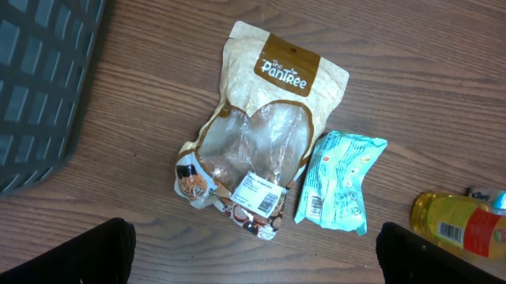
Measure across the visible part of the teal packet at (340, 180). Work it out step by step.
True size ≈ 11.3 cm
Endpoints: (329, 228), (351, 134)
Size in the image = √((351 - 329)² + (228 - 134)²) = 97 px
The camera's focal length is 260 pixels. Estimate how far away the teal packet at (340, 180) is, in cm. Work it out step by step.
Distance from the camera = focal length · true size / size in the image = 260 · 11.3 / 97 = 30.3 cm
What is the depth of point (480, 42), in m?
0.343
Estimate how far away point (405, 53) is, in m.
0.333
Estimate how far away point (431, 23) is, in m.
0.338
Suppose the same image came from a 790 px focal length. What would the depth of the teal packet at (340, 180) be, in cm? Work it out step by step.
Distance from the camera = focal length · true size / size in the image = 790 · 11.3 / 97 = 92.0 cm
